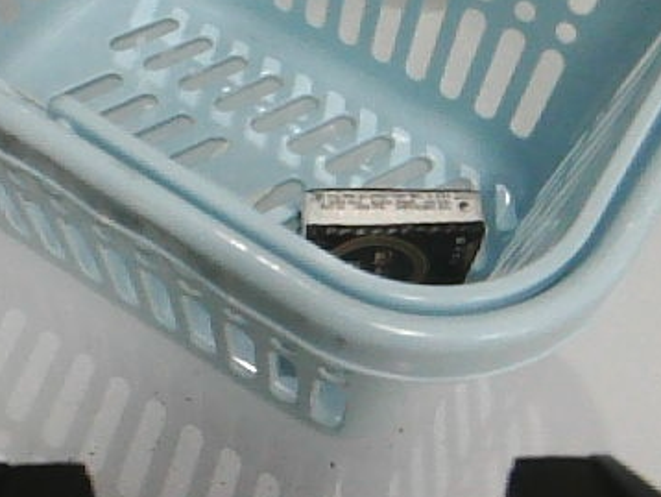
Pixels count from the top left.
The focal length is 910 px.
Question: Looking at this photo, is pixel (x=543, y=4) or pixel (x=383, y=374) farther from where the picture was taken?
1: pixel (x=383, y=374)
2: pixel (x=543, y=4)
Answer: 2

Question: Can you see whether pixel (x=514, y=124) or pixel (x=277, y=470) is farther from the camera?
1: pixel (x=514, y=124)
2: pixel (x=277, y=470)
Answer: 1

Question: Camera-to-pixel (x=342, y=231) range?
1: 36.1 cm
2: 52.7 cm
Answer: 1

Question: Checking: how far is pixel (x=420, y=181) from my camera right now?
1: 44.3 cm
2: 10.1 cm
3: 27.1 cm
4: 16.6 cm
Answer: 1

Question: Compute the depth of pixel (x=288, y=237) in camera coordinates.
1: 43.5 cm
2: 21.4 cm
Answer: 2

